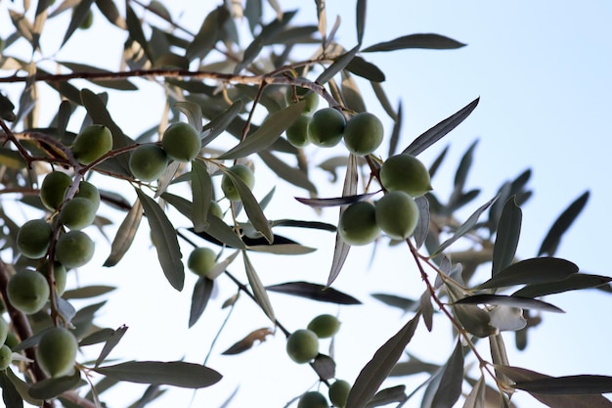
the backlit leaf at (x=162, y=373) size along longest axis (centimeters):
5.2
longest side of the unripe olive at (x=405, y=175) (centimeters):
2.1
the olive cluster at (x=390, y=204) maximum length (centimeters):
4.2
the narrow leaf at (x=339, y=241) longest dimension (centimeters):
5.8
